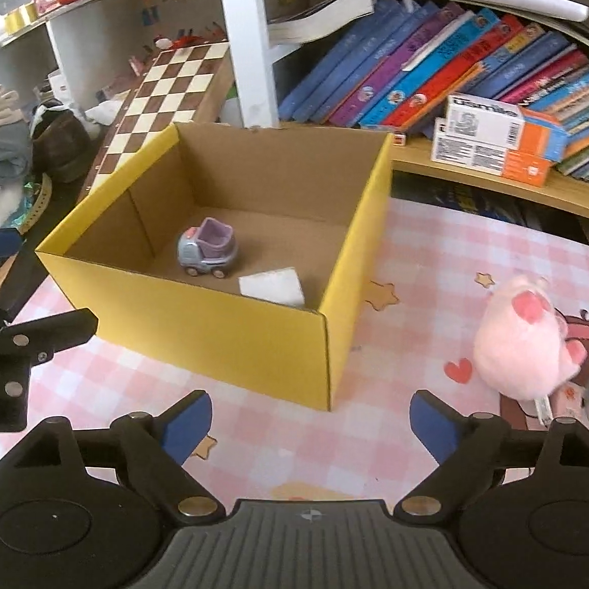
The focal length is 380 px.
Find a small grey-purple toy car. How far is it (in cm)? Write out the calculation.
Location: (208, 247)
Opposite edges: (205, 273), (210, 217)
Size in the image = √((210 - 205)² + (273 - 217)²) = 56 px
Actual size ≈ 5.5 cm
Distance = focal length · actual size / size in the image = 380 · 5.5 / 56 = 37.3 cm
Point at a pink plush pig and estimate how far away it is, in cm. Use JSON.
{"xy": [523, 343], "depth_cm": 22.3}
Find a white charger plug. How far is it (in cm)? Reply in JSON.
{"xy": [273, 286], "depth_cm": 31.9}
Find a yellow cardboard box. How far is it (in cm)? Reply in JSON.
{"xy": [230, 333], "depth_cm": 22.8}
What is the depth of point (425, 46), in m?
0.351
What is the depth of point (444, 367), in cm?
29.2
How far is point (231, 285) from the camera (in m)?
0.361
